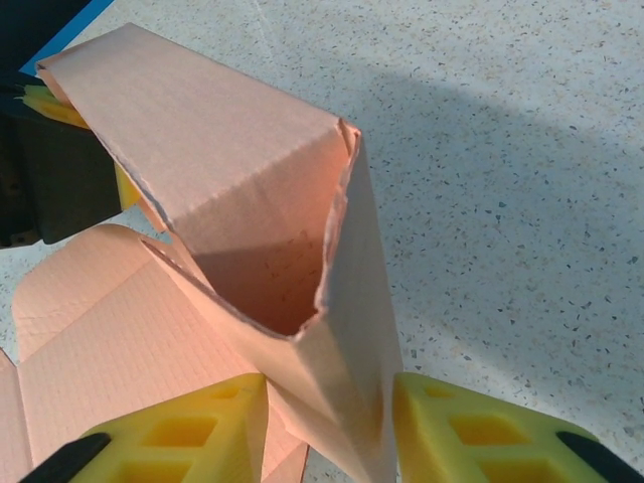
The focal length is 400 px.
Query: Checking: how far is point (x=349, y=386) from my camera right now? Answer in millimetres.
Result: 73 millimetres.
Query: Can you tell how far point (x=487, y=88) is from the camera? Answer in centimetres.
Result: Its depth is about 28 centimetres.
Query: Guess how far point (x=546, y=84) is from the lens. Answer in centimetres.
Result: 27 centimetres from the camera.
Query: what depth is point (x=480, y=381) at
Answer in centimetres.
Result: Estimated at 20 centimetres.
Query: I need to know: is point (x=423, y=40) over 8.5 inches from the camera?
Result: Yep.
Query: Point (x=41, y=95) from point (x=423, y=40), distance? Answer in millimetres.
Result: Approximately 275 millimetres.
